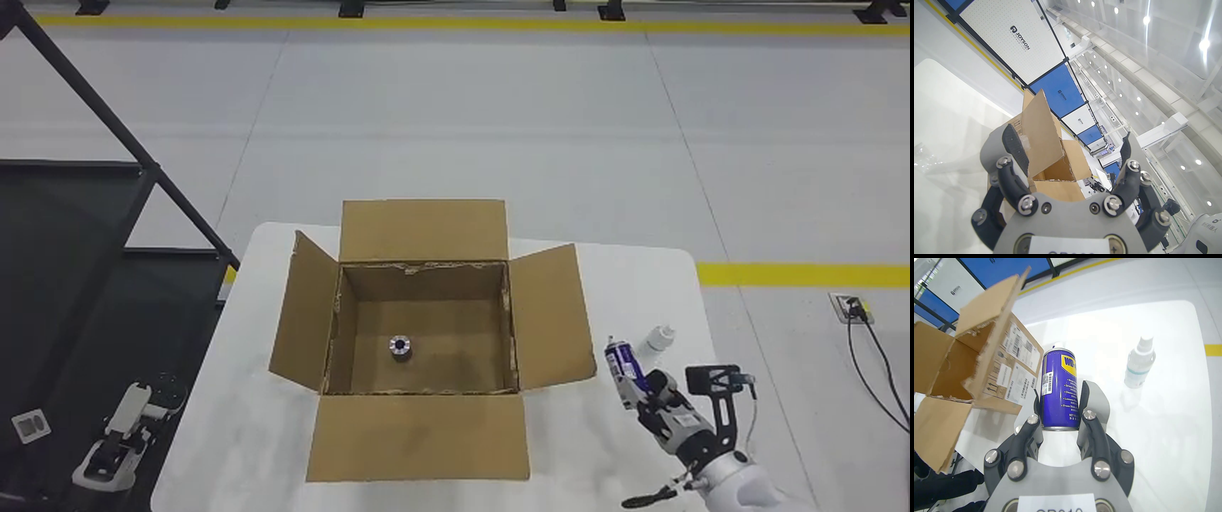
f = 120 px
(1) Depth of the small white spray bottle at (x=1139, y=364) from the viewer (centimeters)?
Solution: 18.4 cm
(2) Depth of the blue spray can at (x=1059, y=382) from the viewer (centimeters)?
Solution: 11.0 cm
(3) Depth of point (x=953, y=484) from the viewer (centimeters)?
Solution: 62.5 cm
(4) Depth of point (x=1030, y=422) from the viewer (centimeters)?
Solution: 8.2 cm
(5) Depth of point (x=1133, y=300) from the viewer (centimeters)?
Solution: 113.0 cm
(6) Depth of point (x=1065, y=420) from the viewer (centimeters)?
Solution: 9.7 cm
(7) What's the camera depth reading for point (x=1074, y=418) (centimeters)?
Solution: 10.0 cm
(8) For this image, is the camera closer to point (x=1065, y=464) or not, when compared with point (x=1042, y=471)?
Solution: no
